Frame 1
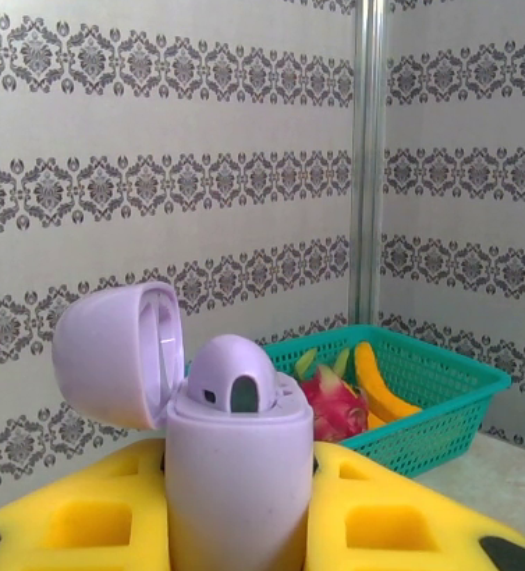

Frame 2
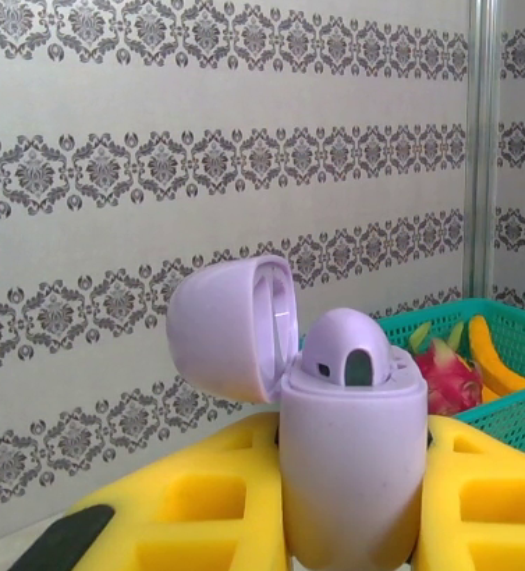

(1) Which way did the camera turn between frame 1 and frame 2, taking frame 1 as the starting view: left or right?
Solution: left
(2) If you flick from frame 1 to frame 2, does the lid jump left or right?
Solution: right
